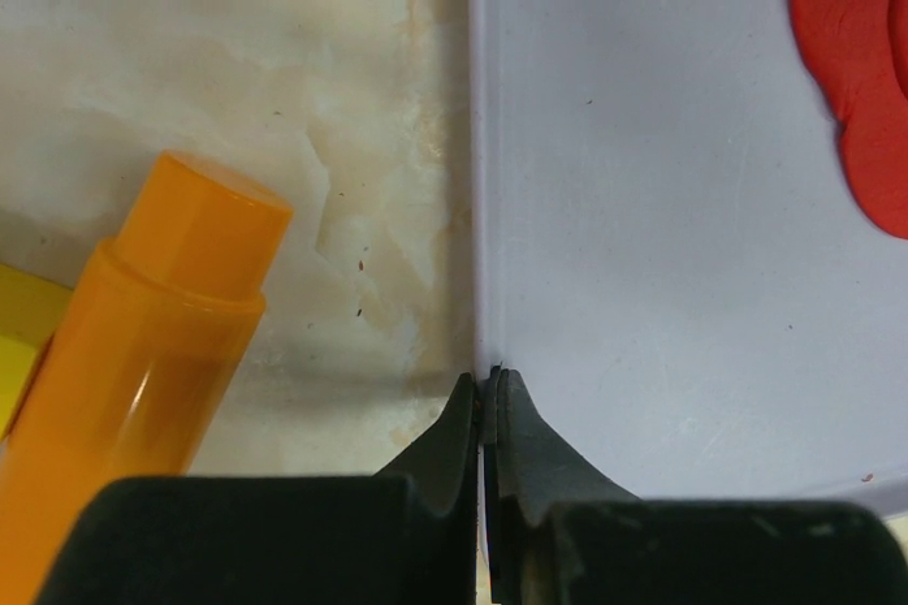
### Which way should I slide the crop box to centre the orange cylinder at pixel (168, 305), left or right?
left

### Answer true or false: in the wrist camera view, the gripper is to the left of the orange cylinder at pixel (168, 305).
false

